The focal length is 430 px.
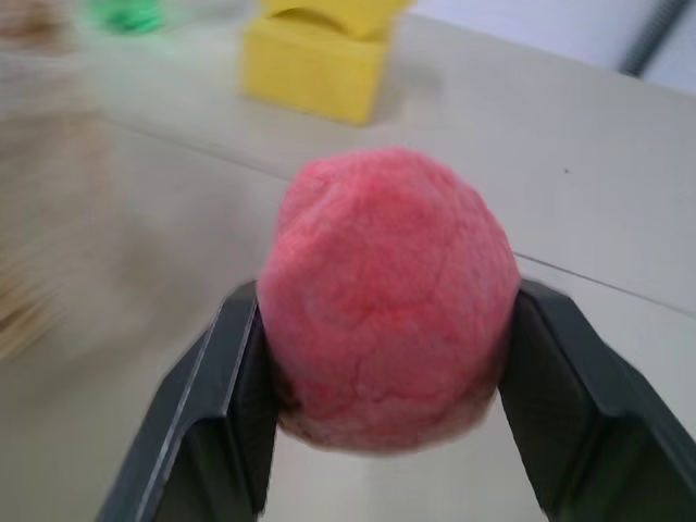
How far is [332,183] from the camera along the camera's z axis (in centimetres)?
7.4

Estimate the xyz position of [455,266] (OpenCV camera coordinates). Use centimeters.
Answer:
(1.8, 0.1, 6.8)

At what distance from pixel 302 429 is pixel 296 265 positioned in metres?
0.030

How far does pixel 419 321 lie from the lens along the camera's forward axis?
0.066 meters

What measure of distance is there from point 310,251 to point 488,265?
2.9 cm

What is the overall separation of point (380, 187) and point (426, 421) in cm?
4.0

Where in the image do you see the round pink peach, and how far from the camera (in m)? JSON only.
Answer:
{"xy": [386, 295], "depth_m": 0.066}

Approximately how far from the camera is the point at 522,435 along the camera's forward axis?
7.3cm

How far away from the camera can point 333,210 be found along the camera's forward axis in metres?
0.069

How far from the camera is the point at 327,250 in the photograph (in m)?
0.067

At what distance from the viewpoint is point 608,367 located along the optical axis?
0.202 feet

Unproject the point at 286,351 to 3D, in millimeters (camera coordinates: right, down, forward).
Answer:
(-9, 15, 70)

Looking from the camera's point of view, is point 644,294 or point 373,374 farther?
point 644,294

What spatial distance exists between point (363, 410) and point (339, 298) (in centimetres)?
2.0

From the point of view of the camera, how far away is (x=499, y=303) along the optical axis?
0.236ft

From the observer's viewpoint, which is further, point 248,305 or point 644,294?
point 644,294

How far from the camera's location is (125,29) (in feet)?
1.199
